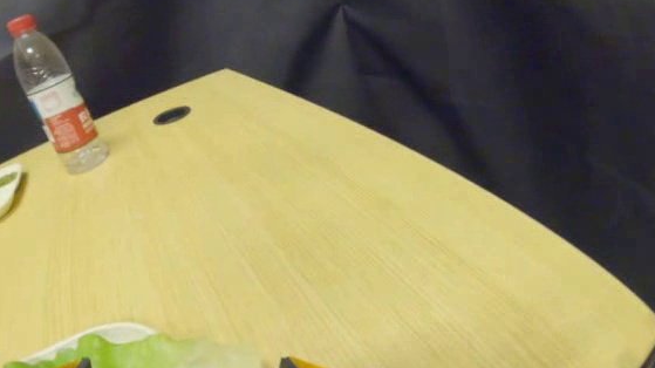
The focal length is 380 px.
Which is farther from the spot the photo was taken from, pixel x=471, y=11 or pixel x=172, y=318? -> pixel x=471, y=11
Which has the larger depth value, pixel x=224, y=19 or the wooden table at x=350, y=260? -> pixel x=224, y=19
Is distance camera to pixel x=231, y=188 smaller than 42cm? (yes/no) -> yes
